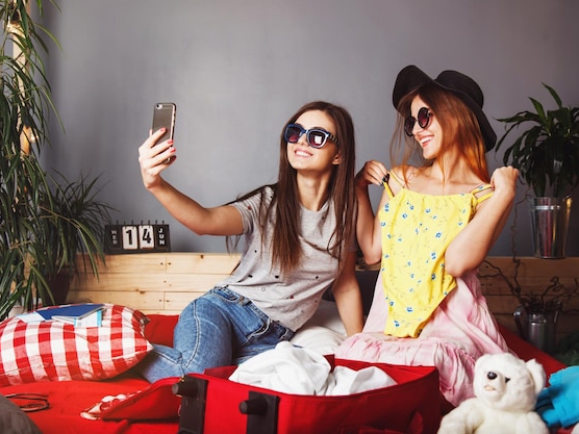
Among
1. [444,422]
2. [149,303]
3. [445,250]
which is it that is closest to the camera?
[444,422]

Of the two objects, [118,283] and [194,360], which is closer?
[194,360]

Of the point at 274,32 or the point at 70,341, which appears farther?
the point at 274,32

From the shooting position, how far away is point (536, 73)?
135 inches

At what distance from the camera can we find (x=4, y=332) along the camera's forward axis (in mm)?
2075

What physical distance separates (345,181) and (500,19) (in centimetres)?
173

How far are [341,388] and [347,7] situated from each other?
2.53 metres

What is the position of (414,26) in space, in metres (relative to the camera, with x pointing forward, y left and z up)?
(3.45, -0.63, 0.96)

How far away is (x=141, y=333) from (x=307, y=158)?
75cm

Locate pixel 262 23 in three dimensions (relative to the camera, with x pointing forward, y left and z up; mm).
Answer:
(3463, 135, 982)

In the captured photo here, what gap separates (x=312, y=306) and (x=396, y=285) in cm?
35

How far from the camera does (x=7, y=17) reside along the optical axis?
10.00 ft

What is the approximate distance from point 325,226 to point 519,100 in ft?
5.54

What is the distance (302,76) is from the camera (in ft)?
11.3

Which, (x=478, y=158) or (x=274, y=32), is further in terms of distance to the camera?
(x=274, y=32)

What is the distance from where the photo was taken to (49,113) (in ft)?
11.3

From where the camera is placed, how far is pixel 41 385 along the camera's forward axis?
1.95 metres

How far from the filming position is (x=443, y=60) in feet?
11.3

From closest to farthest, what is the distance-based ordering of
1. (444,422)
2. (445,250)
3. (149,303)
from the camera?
(444,422)
(445,250)
(149,303)

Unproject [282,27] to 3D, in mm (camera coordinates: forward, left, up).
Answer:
(3459, 34, 959)

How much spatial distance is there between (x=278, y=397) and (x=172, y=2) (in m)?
2.72

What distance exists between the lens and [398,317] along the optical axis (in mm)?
1975

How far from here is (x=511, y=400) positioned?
131 cm
